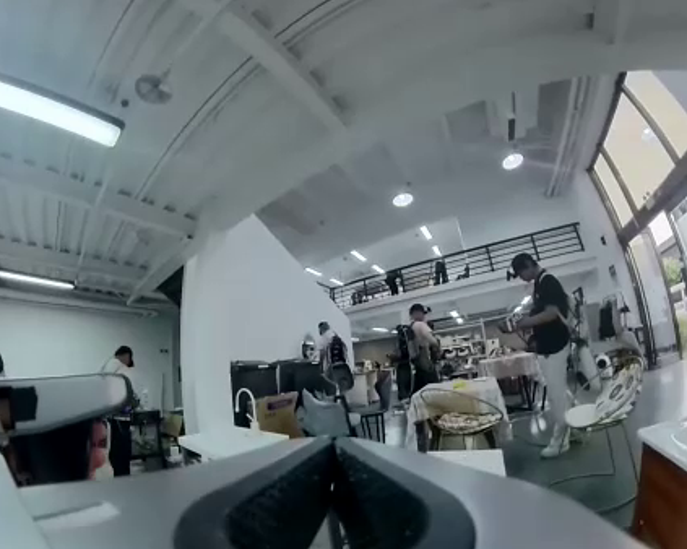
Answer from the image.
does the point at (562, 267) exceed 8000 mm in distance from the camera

no

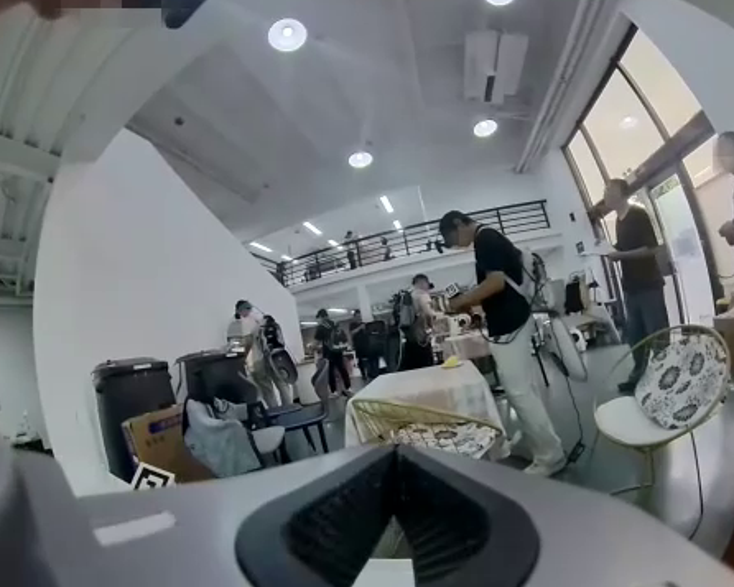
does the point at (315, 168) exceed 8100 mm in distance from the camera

no

